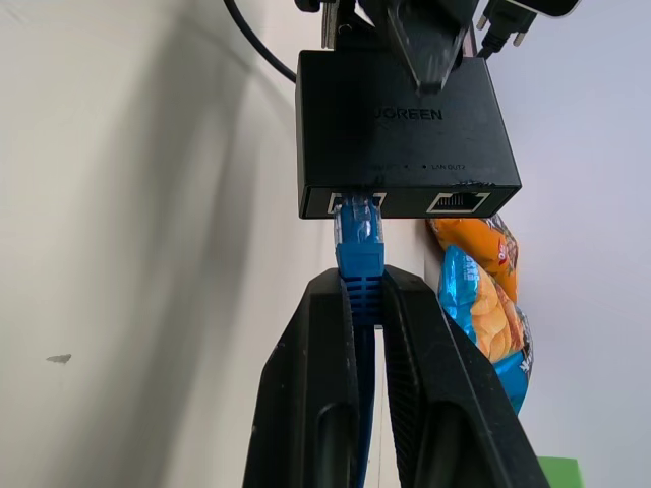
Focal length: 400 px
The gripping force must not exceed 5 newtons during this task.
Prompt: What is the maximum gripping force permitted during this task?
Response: The maximum permitted gripping force is 5 newtons.

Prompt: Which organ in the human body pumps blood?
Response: The heart

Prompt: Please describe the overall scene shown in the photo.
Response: A black gripper holds a blue cable connector at a port of a black box on a pale surface. Blue and orange packets lie to the right of the box, and a dark cable and a plug are visible near the top.

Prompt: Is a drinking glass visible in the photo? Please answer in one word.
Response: No

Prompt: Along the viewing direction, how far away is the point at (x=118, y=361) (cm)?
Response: approx. 11.9 centimeters

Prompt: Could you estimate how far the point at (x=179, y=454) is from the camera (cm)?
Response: approx. 12.9 centimeters

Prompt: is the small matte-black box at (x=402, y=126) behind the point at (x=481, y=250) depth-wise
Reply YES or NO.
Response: NO

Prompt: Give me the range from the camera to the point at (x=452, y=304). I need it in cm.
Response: approx. 41.0 centimeters

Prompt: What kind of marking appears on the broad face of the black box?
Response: It bears printed brand lettering that appears to read "UGREEN".

